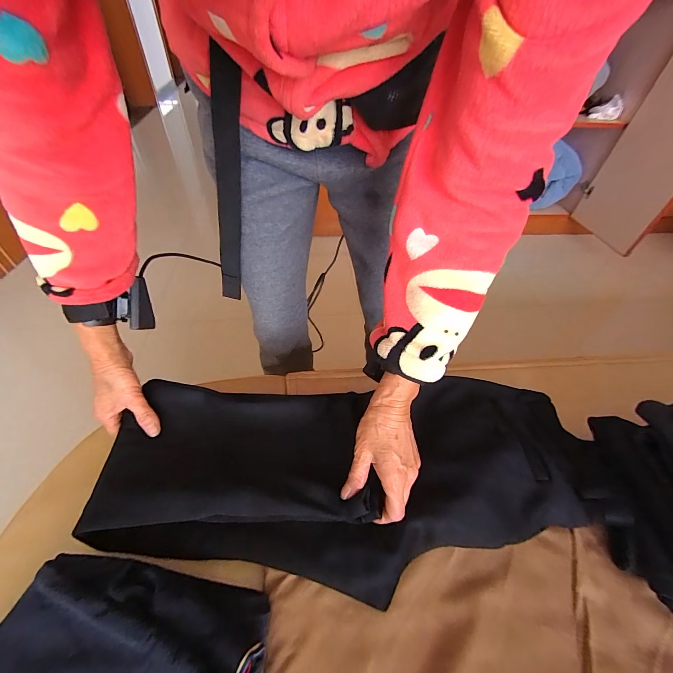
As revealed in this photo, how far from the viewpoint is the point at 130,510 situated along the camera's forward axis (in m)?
0.339

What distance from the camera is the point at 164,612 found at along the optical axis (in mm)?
277

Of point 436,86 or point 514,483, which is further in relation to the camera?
point 514,483

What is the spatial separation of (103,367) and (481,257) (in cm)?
43.7

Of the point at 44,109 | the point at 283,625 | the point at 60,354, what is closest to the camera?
the point at 44,109

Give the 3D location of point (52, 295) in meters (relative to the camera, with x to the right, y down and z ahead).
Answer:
(-0.301, -0.044, 0.329)

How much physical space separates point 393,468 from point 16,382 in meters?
1.702

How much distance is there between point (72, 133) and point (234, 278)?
0.281m

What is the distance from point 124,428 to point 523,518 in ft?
1.614

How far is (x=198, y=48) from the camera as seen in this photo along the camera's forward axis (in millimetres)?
332

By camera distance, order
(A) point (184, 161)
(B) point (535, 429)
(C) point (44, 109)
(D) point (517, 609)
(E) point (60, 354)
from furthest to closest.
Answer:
(E) point (60, 354), (A) point (184, 161), (B) point (535, 429), (D) point (517, 609), (C) point (44, 109)

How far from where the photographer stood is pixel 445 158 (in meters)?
0.258

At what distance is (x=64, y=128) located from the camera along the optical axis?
0.257 metres

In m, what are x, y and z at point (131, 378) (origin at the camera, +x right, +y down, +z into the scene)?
(-0.256, 0.053, 0.388)

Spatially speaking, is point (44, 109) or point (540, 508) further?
point (540, 508)

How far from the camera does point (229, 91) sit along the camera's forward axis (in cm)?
34.7

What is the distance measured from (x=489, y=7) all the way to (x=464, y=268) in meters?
0.168

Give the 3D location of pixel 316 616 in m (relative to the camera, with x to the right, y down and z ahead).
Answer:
(-0.020, 0.276, 0.305)

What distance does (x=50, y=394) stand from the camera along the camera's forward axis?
1336mm

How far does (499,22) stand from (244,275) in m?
0.445

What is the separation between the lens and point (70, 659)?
0.251 m

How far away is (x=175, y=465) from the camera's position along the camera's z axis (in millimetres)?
378

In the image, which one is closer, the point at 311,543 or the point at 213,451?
the point at 311,543
